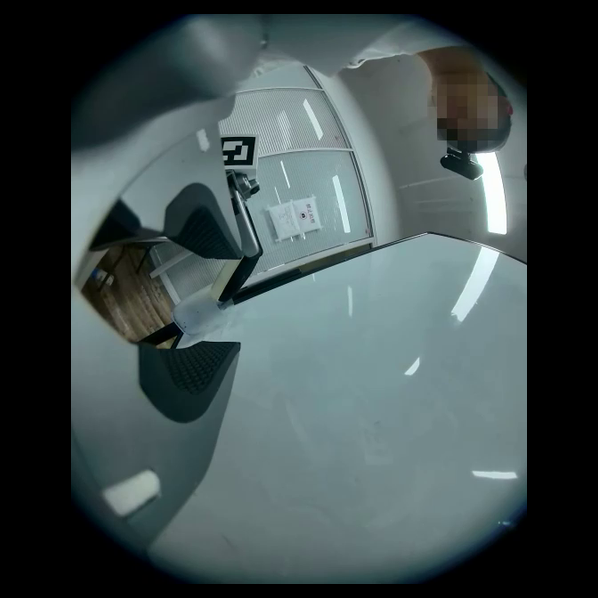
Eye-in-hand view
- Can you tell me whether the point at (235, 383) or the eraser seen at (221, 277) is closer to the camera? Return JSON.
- {"result": "point at (235, 383)"}
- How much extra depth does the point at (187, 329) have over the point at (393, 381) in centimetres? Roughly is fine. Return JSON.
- {"result_cm": 11}
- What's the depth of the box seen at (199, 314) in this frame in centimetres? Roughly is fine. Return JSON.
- {"result_cm": 19}
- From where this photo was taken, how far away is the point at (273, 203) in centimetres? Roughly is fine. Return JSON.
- {"result_cm": 107}
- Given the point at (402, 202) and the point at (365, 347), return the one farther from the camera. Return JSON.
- {"result": "point at (402, 202)"}
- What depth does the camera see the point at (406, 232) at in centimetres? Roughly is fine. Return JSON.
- {"result_cm": 159}
